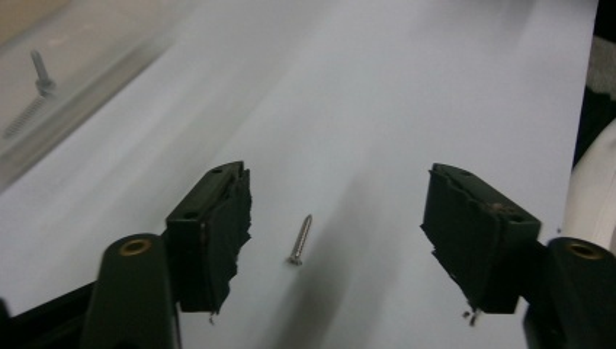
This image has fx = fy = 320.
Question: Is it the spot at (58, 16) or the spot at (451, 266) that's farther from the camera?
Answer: the spot at (58, 16)

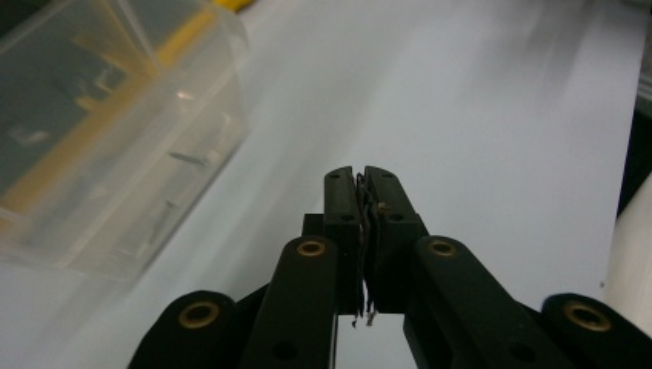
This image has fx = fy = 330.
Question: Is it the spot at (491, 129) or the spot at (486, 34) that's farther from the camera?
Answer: the spot at (486, 34)

